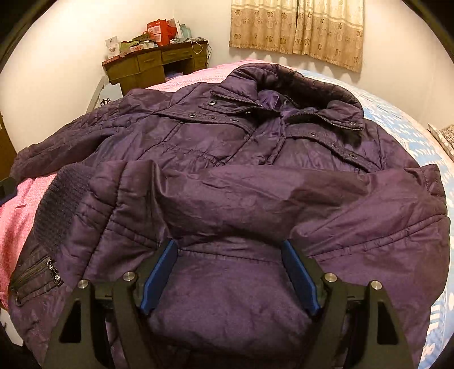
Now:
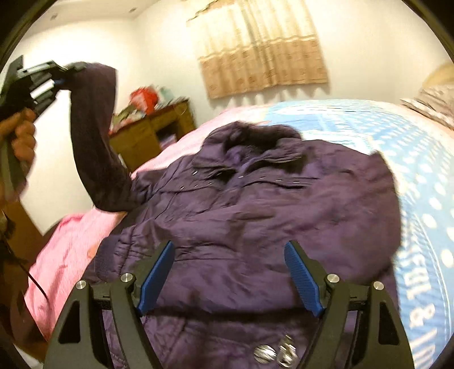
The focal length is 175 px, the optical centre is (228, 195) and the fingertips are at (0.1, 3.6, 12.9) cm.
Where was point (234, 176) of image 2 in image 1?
[270, 120]
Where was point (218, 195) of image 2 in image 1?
[246, 138]
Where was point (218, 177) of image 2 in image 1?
[246, 117]
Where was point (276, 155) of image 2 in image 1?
[333, 116]
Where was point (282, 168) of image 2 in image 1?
[335, 133]
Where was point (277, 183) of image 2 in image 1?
[332, 149]
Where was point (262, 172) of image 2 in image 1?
[311, 128]
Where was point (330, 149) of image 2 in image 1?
[385, 136]
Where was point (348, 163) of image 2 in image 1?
[402, 161]
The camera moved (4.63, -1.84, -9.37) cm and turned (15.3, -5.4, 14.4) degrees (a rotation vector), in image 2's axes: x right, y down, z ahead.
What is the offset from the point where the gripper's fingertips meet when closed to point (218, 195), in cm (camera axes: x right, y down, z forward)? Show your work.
In image 1: (246, 138)
Lens distortion: small
Corrected for the turn = (246, 138) rotated by (-15.3, 5.4, -14.4) degrees = (253, 181)
Disparity in x = 253 − 218 = 35 px
Pixels from centre = 253 − 228 = 25 px
Depth = (focal length × move right − pixels from centre × move ahead) ÷ disparity = (175 × 4.63 − 25 × (-9.37)) ÷ 35 = (810.25 − (-234.25)) ÷ 35 = 1044.5 ÷ 35 = 29.8 cm
Right of the camera = (x − centre x) × depth ÷ focal length = (218 − 228) × 29.8 ÷ 175 = -1.7 cm
Down from the camera = (y − centre y) × depth ÷ focal length = (195 − 195) × 29.8 ÷ 175 = 0.0 cm
From the fingertips = (right, down, depth) − fingertips = (-1.7, 0.0, 29.8) − (0.1, 3.6, 12.9) = (-1.8, -3.6, 16.9) cm
If I closed now, would that point be between the fingertips? no
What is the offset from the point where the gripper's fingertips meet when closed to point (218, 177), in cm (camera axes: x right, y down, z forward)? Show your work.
In image 1: (246, 117)
Lens distortion: small
Corrected for the turn = (246, 117) rotated by (-15.3, 5.4, -14.4) degrees = (248, 164)
Disparity in x = 248 − 218 = 30 px
Pixels from centre = 248 − 228 = 20 px
Depth = (focal length × move right − pixels from centre × move ahead) ÷ disparity = (175 × 4.63 − 20 × (-9.37)) ÷ 30 = (810.25 − (-187.4)) ÷ 30 = 997.65 ÷ 30 = 33.3 cm
Right of the camera = (x − centre x) × depth ÷ focal length = (218 − 228) × 33.3 ÷ 175 = -1.9 cm
Down from the camera = (y − centre y) × depth ÷ focal length = (177 − 195) × 33.3 ÷ 175 = -3.4 cm
From the fingertips = (right, down, depth) − fingertips = (-1.9, -3.4, 33.3) − (0.1, 3.6, 12.9) = (-2.0, -7.0, 20.4) cm
If I closed now, would that point be between the fingertips? no
